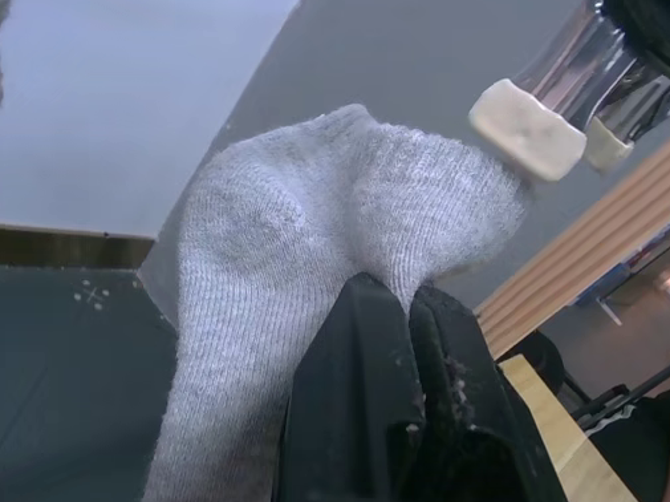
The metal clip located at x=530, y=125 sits 9.5 cm from the camera.
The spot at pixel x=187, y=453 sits 8.8 cm from the camera.
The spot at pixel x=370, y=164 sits 10.4 cm from the camera.
